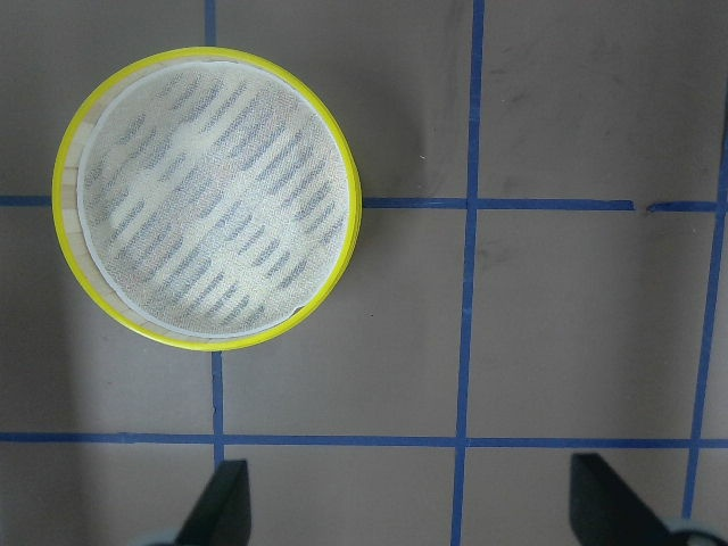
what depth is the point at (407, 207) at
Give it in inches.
19.5

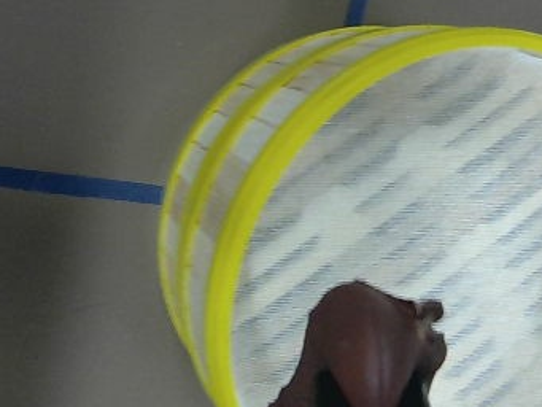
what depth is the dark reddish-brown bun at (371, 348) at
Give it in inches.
5.7

